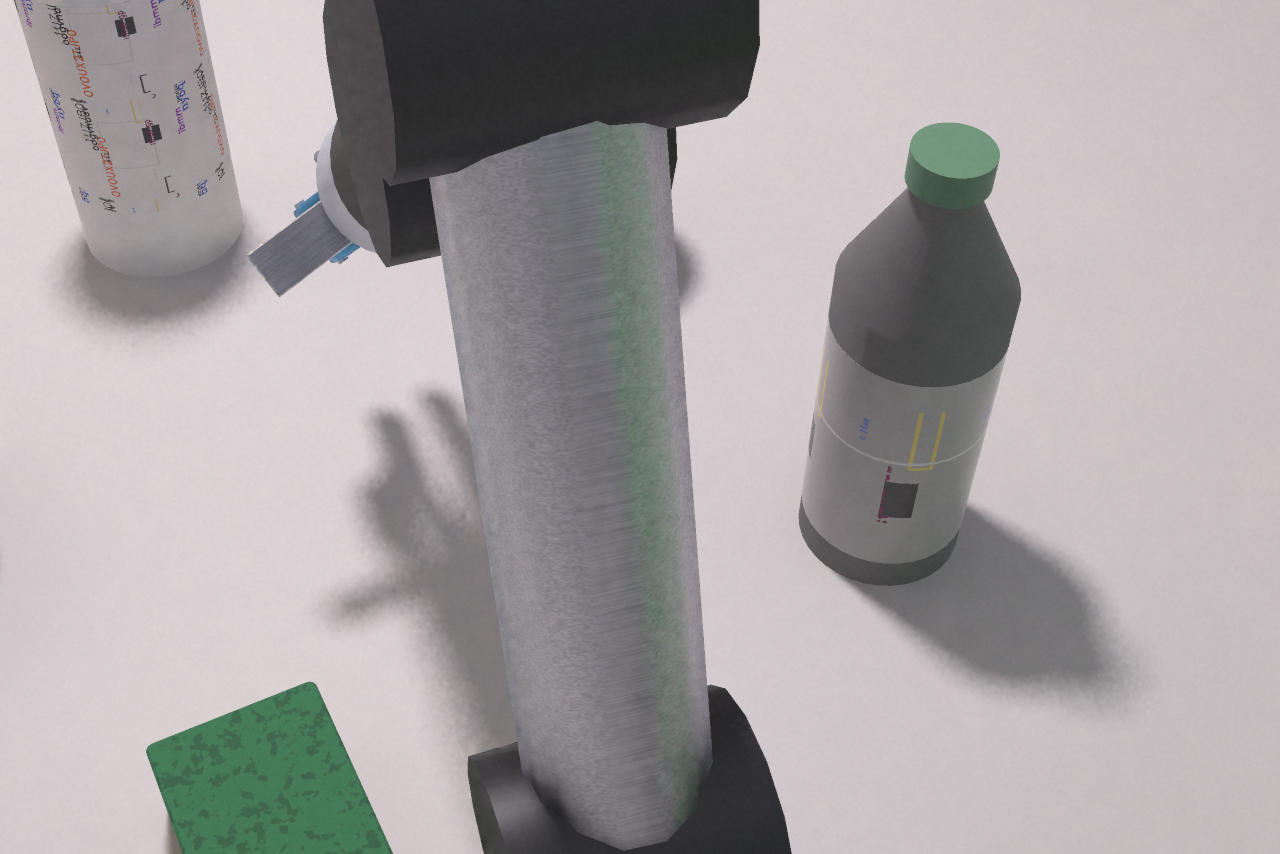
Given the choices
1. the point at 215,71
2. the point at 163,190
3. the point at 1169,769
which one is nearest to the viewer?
the point at 1169,769

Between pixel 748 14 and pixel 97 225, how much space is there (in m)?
0.532

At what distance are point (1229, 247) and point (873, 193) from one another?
0.586ft

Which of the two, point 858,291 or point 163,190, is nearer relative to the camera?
point 858,291

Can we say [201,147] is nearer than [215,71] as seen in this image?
Yes

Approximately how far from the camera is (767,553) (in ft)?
2.229

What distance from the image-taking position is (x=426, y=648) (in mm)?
644

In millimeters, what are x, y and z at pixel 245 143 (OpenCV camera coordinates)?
(-206, -148, 854)

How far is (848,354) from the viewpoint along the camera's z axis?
59.1cm

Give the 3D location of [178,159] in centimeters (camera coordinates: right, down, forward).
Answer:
(-21.0, -12.1, 74.2)

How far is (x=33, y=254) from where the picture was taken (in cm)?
79.3

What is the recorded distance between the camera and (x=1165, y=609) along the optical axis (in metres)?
0.665

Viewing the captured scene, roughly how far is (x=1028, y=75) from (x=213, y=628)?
1.778 feet

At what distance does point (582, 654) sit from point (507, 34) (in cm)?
15.5

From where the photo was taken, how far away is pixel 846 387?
0.602 m

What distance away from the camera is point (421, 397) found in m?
0.735

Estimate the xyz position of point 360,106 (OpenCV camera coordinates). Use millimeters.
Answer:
(-58, -67, 340)

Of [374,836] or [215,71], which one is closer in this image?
[374,836]

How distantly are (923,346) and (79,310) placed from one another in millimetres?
414

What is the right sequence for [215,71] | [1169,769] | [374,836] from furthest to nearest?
[215,71] > [1169,769] > [374,836]

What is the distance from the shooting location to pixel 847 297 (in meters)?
0.580

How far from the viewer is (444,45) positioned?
0.295m

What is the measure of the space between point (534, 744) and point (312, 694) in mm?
192
